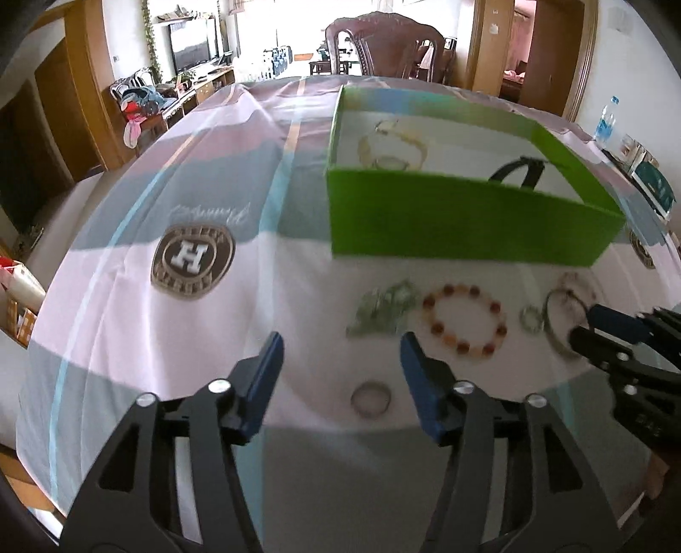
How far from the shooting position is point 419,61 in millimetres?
2041

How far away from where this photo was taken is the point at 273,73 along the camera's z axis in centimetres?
349.2

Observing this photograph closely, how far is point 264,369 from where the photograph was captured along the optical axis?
8.8cm

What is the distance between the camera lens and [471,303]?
0.165m

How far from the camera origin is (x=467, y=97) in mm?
512

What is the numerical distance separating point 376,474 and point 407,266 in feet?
0.451

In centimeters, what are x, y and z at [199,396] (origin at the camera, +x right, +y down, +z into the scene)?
(-4.5, 4.0, 6.7)

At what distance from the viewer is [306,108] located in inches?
15.52

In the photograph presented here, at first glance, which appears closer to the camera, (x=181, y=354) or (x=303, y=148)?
(x=181, y=354)

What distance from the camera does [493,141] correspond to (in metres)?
0.282

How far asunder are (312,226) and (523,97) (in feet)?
12.024

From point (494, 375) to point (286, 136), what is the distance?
0.351m

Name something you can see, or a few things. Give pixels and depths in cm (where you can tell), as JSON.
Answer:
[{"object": "little silver ring", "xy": [530, 318]}, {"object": "green box", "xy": [464, 221], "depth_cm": 15.4}, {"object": "black watch", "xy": [521, 169]}, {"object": "pale watch", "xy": [391, 147], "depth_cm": 21.1}, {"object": "table", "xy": [127, 340], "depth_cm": 14.2}, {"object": "plain ring", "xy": [370, 399]}]

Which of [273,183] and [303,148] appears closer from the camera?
[273,183]

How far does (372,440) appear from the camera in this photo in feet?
0.379

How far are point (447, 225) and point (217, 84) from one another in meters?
4.539

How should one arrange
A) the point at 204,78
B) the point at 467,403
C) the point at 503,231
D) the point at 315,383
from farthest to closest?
the point at 204,78 → the point at 503,231 → the point at 315,383 → the point at 467,403

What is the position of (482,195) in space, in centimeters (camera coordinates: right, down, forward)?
(8.4, -4.4, 13.5)
